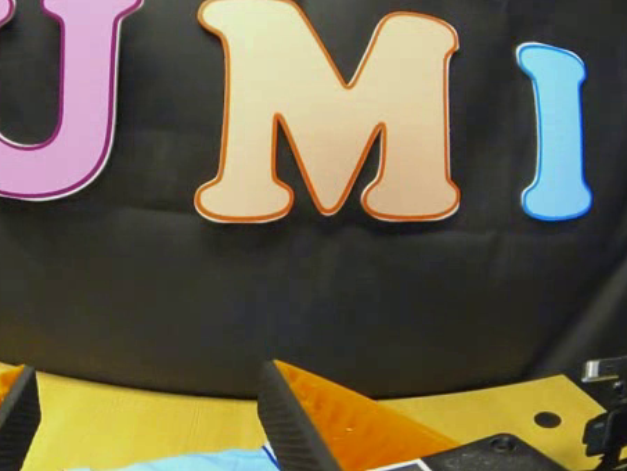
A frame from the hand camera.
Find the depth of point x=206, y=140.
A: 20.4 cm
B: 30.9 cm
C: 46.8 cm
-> C
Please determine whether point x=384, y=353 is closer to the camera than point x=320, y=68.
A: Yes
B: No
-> B
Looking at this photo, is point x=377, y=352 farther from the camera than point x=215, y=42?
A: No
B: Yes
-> B
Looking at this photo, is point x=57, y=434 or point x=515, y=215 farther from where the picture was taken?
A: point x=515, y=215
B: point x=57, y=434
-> A
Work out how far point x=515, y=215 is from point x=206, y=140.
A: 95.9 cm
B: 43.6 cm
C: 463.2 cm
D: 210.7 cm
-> B
